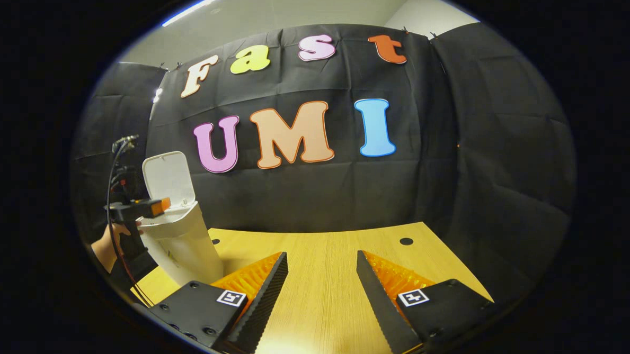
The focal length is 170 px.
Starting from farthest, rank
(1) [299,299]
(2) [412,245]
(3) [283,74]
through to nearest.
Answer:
(3) [283,74] → (2) [412,245] → (1) [299,299]

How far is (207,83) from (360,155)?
37.74 inches

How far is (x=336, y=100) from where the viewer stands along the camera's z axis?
0.686m

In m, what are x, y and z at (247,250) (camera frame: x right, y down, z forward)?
(-0.294, 0.345, 0.641)

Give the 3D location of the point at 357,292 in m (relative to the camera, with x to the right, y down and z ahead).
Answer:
(0.119, 0.364, 0.375)

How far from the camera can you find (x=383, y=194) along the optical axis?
0.738 metres

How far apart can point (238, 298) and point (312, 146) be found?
2.300ft

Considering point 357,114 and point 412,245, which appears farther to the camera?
point 357,114

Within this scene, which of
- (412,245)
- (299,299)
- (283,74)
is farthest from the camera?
(283,74)

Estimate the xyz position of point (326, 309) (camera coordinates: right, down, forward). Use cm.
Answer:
(2.5, 38.3, 31.9)

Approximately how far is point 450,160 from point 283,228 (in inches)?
36.75

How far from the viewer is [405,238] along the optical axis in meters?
0.608

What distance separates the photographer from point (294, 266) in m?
0.526

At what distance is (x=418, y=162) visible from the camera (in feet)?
2.297

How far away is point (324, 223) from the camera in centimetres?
78.6

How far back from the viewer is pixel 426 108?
2.145 feet

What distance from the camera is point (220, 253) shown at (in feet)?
1.995

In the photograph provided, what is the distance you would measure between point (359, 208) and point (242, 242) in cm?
57.1

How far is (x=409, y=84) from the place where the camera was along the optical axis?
0.643 meters

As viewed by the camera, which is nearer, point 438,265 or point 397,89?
point 438,265

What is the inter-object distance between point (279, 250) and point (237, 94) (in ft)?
2.751

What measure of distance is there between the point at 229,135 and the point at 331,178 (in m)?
0.532
